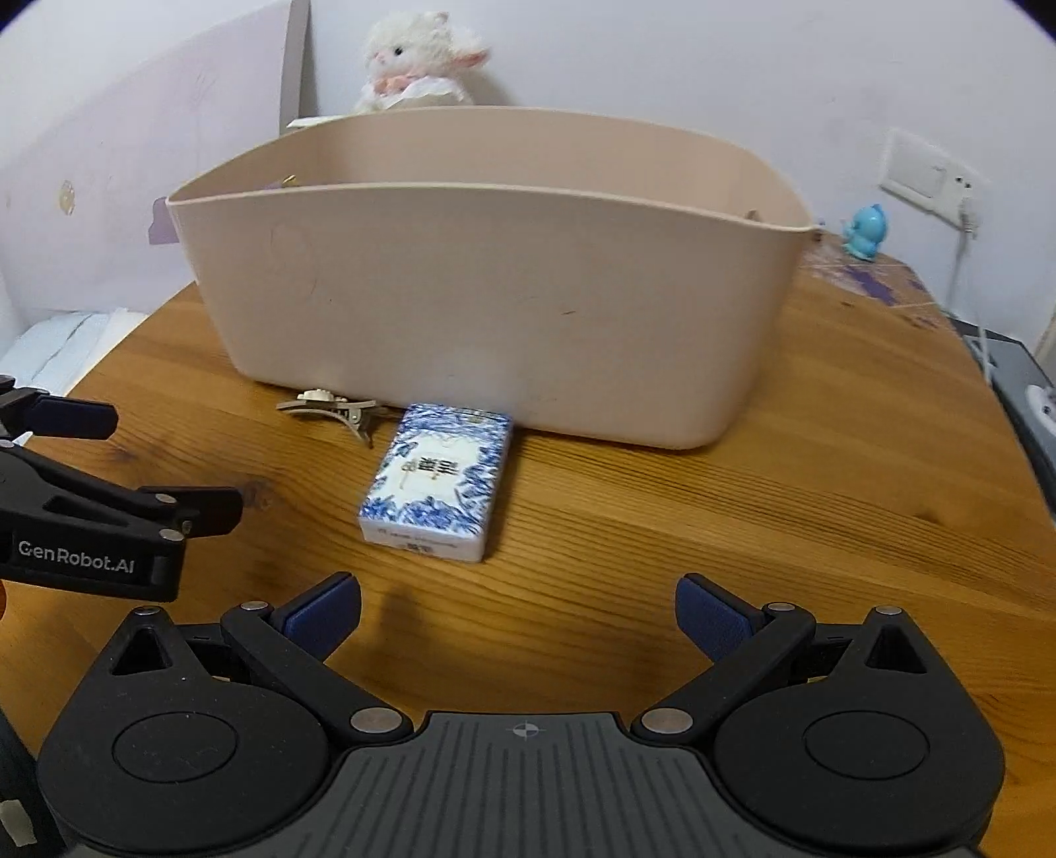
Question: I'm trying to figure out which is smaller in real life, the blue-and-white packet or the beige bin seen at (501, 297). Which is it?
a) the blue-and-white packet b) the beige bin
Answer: a)

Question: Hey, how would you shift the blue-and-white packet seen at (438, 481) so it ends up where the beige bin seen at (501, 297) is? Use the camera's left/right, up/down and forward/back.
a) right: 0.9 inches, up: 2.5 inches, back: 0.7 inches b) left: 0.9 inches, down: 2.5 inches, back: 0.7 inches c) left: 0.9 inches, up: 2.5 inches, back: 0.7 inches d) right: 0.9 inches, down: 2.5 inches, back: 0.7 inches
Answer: a)

